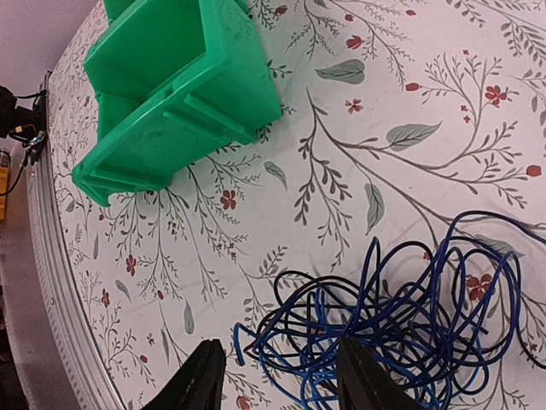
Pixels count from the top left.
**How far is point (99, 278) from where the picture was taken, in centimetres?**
~26.5 centimetres

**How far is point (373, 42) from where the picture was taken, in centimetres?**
~16.3 centimetres

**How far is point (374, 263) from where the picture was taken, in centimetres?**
~14.6 centimetres

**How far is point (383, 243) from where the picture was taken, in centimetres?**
~14.6 centimetres

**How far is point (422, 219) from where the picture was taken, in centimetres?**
~13.8 centimetres

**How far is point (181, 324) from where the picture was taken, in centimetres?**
~20.2 centimetres

